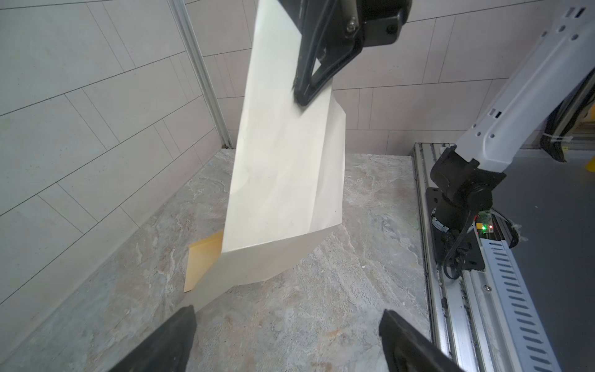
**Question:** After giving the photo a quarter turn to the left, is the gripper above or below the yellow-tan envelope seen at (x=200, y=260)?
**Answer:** above

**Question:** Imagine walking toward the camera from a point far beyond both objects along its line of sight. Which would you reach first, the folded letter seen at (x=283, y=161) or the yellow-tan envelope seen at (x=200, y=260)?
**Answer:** the yellow-tan envelope

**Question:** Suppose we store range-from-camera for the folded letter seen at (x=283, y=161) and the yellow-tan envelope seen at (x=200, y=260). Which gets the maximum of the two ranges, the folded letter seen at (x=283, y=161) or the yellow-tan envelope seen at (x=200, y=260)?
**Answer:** the yellow-tan envelope

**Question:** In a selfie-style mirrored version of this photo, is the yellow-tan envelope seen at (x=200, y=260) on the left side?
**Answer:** no

